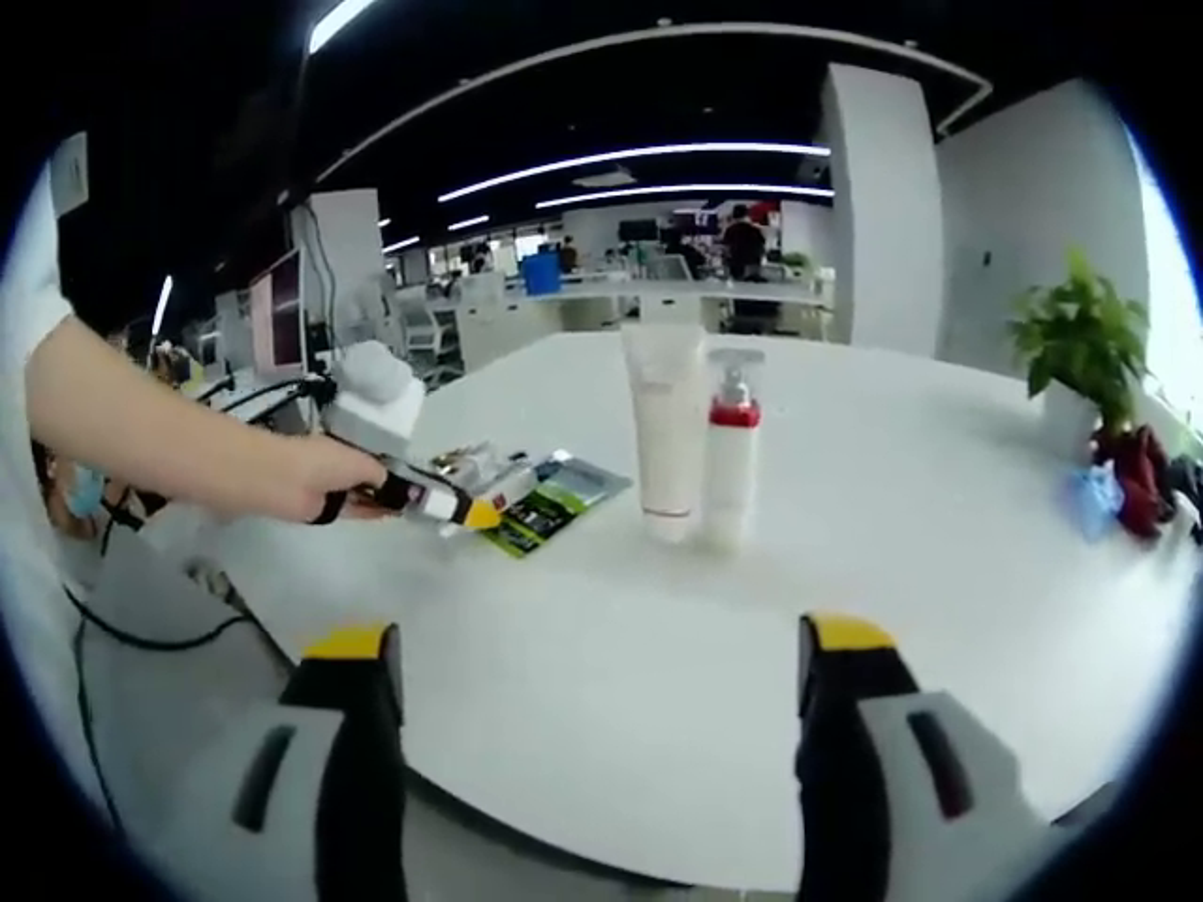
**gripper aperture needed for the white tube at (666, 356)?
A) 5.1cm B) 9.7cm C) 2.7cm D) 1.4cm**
A

